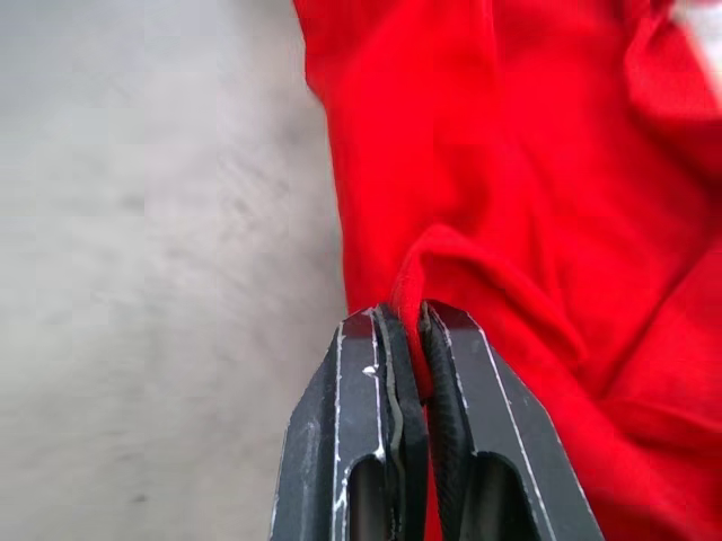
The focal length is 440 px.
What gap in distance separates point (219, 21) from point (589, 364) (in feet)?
0.73

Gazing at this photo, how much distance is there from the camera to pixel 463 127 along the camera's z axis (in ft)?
0.49

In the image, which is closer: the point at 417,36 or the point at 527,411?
the point at 527,411

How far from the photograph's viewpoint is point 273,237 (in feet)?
0.55

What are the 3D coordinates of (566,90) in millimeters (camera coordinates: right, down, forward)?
(85, -73, 177)

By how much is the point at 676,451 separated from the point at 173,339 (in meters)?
0.15

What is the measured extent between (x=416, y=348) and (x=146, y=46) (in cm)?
21.0

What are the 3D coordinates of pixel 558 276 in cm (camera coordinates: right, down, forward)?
(6.1, 0.2, 13.4)

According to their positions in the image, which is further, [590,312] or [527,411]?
[590,312]

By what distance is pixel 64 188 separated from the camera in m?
0.17

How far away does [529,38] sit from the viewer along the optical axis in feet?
0.60

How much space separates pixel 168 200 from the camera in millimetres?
173

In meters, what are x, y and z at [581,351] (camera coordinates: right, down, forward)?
(0.062, 0.023, 0.121)

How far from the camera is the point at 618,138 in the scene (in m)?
0.17

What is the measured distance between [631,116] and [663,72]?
0.90 inches

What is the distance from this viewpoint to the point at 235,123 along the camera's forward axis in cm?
19.1

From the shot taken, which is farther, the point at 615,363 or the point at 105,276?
the point at 105,276

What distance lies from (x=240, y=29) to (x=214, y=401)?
7.03 inches

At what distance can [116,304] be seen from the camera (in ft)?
0.51

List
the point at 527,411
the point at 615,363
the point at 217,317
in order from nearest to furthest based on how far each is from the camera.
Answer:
the point at 527,411
the point at 615,363
the point at 217,317

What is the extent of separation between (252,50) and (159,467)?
183 mm

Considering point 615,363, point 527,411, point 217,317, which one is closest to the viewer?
point 527,411

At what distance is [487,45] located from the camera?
6.28 inches
